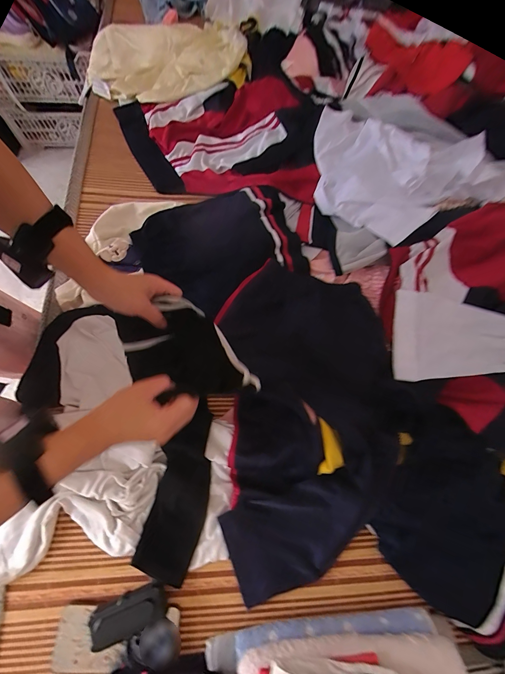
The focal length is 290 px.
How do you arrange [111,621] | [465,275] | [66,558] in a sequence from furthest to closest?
[465,275] > [66,558] > [111,621]

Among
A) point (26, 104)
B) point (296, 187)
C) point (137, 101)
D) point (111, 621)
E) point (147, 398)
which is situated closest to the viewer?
point (147, 398)

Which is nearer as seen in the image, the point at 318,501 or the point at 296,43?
the point at 318,501

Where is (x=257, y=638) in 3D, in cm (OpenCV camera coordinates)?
(0.7, 42.1, 40.4)

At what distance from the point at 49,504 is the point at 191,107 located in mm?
1068

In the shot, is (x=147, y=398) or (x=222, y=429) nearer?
(x=147, y=398)

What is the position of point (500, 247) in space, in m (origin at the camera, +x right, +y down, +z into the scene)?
(0.525, -0.189, 0.617)

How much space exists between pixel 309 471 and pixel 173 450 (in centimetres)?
23.4

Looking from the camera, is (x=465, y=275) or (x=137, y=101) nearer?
(x=465, y=275)

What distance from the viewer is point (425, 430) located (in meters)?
0.518

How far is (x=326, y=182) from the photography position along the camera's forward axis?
2.327 feet

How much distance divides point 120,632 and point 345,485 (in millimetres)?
391

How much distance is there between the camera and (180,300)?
1.373ft

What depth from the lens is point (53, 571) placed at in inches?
17.99

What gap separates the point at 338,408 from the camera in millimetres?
524

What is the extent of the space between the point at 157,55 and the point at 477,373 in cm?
130.6

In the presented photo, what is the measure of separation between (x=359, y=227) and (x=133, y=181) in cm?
59.3

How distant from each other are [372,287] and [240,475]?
0.476 meters

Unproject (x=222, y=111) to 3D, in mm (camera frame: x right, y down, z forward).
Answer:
(-94, -694, 907)

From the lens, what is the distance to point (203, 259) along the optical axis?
694 millimetres

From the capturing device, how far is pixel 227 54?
0.983m

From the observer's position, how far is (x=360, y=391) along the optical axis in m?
0.533

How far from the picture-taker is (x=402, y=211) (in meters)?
0.626
